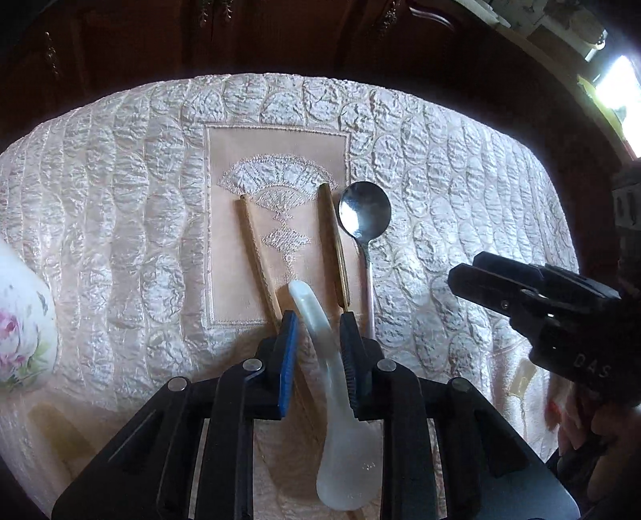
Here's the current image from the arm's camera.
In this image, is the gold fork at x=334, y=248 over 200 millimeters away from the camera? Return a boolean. false
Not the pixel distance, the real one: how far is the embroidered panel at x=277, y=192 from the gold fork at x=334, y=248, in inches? about 2.1 inches
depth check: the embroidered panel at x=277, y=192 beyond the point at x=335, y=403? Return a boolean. true
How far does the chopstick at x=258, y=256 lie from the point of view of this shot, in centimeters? about 14.3 centimeters
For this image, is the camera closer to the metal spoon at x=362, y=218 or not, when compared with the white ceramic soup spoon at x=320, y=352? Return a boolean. false
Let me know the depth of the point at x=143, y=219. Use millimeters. about 133 millimeters
